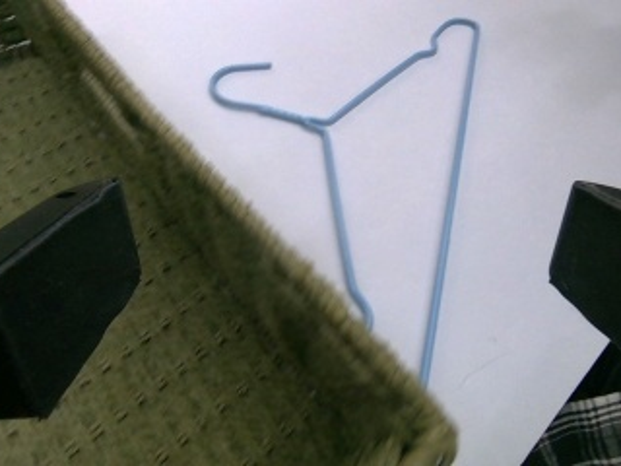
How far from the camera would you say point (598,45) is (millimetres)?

Depth: 416 millimetres.

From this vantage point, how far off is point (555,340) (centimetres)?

Somewhere near 23.9 centimetres.

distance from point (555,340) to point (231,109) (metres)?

Approximately 0.265 metres.

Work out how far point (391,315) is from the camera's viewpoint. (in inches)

It's roughly 9.4 inches from the lens.

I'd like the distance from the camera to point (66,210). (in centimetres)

That's 7.0 centimetres.

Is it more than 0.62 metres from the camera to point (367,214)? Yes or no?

no

